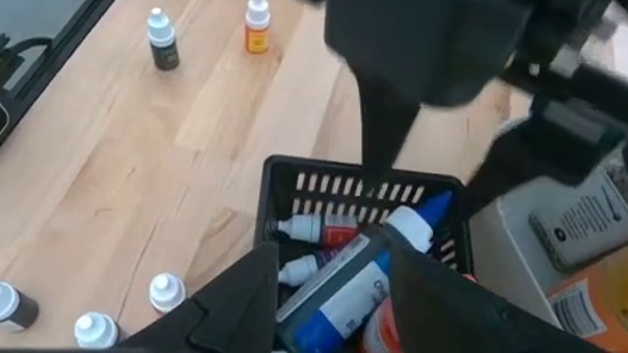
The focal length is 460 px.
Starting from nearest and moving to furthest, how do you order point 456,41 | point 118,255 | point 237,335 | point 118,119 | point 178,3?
point 237,335
point 456,41
point 118,255
point 118,119
point 178,3

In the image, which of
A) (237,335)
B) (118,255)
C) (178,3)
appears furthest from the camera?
(178,3)

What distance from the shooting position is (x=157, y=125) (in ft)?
1.03

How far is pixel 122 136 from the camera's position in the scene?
1.006ft

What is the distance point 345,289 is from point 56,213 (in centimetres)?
18.3

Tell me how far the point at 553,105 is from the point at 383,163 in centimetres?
7.9

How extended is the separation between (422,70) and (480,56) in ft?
0.04

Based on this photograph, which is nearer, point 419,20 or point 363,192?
point 419,20

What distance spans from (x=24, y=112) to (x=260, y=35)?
0.571 ft

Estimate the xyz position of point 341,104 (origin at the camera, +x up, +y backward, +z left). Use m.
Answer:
(0.054, -0.346, -0.020)

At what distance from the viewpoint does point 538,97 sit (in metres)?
0.16

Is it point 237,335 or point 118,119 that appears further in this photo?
point 118,119

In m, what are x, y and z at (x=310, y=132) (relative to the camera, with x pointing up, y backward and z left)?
(0.032, -0.329, 0.003)

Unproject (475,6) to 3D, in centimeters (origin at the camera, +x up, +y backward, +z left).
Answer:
(3.6, -9.7, -3.4)

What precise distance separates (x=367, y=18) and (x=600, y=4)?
0.08m

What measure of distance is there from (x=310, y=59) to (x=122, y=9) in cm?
16.0

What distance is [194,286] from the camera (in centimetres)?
26.2

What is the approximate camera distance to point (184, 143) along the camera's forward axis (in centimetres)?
31.0

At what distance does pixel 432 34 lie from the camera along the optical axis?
0.344 ft

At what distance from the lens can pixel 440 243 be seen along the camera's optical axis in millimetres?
250

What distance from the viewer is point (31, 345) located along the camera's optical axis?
9.23 inches

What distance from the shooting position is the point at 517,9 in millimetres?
97

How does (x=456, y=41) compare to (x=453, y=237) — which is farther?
(x=453, y=237)
